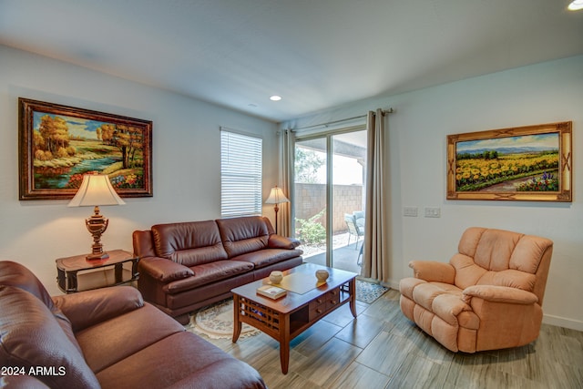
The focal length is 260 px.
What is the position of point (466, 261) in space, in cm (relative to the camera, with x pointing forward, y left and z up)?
(282, -189, -72)

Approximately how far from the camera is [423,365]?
6.86 ft

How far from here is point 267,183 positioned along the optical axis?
5.04 metres

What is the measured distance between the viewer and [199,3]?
191cm

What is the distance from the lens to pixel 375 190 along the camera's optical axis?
3799 mm

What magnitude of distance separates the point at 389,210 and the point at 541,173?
166cm

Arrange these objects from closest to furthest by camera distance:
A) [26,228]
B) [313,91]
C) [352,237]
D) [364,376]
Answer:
[364,376], [26,228], [313,91], [352,237]

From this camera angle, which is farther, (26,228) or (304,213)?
(304,213)

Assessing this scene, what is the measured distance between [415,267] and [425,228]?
91 centimetres

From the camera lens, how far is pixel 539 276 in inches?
87.6

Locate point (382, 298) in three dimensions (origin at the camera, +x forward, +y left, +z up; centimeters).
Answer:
(338, -117, -134)

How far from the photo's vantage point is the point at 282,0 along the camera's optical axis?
187cm

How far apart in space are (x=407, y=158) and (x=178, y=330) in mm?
3356

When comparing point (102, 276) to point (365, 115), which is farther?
point (365, 115)

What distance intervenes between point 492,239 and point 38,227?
4.61m

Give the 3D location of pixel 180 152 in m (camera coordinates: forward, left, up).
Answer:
(3.75, 1.59, 0.60)

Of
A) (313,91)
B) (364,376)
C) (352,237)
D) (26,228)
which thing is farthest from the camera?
(352,237)

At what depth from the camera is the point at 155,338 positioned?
1.61 meters

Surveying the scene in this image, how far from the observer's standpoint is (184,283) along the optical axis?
2646mm

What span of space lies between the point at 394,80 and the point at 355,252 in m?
2.63

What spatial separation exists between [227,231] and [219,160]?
3.82 ft

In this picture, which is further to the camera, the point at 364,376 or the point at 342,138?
the point at 342,138

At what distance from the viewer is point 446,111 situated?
334 cm
